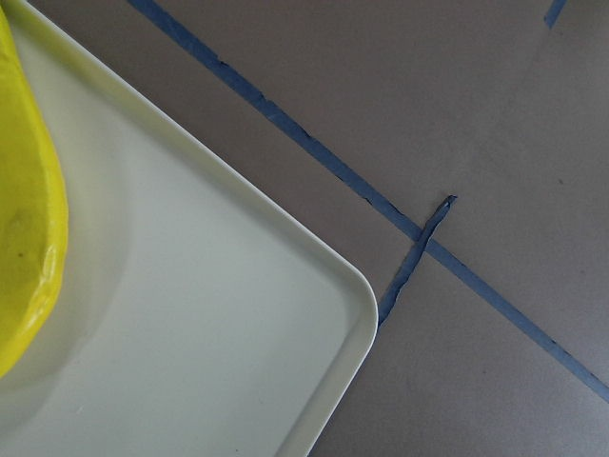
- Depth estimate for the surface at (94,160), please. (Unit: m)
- roughly 0.220 m
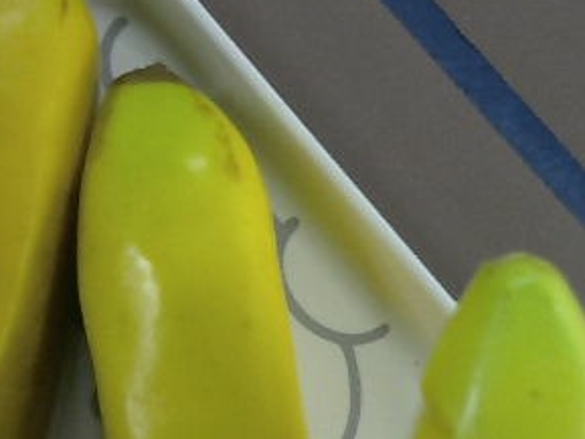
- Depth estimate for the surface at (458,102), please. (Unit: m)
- roughly 0.207 m
